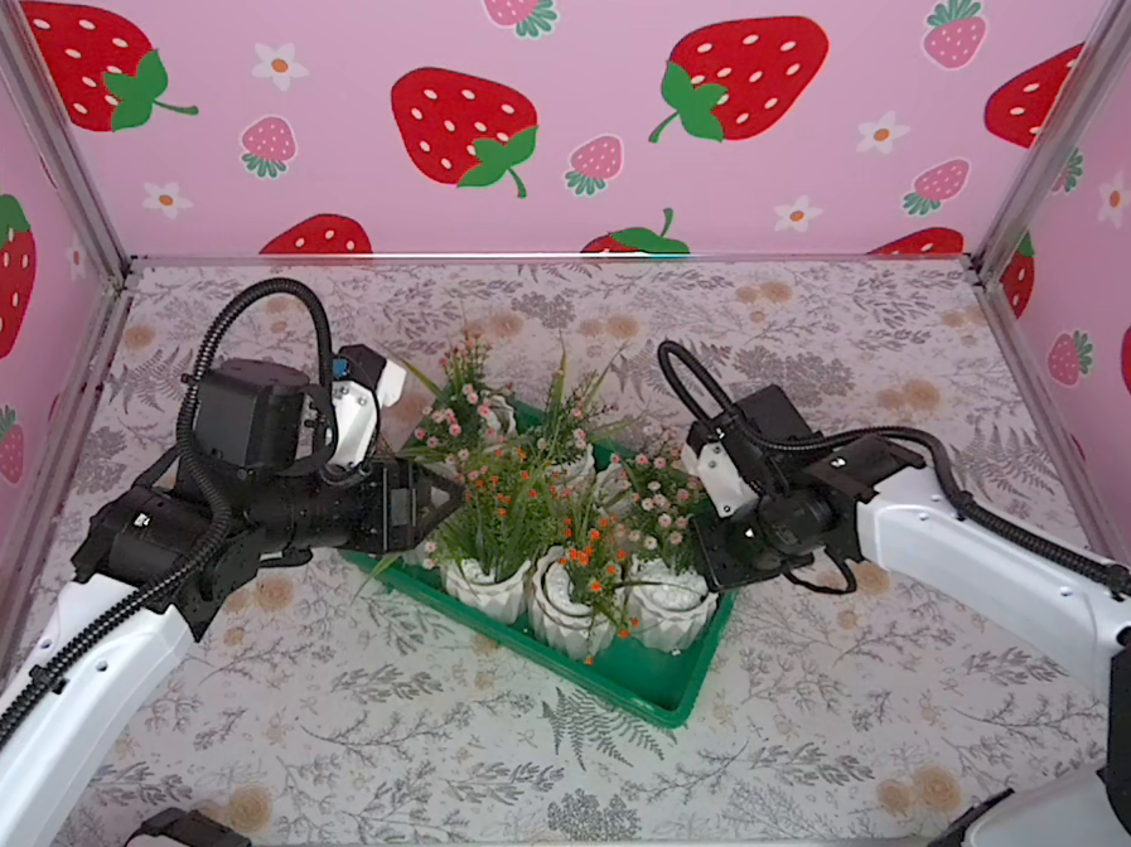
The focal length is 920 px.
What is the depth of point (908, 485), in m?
0.604
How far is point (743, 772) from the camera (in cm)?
83.4
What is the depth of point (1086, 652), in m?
0.477
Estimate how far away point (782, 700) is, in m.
0.874
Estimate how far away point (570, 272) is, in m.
1.231
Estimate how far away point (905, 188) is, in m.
1.192
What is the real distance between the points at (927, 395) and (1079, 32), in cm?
43.7
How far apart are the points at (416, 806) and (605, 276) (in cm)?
68.0
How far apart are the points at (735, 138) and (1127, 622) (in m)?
0.773
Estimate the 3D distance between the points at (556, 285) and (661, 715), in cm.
58.4
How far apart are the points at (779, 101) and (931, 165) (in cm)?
23.8
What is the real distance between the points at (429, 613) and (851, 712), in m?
0.414
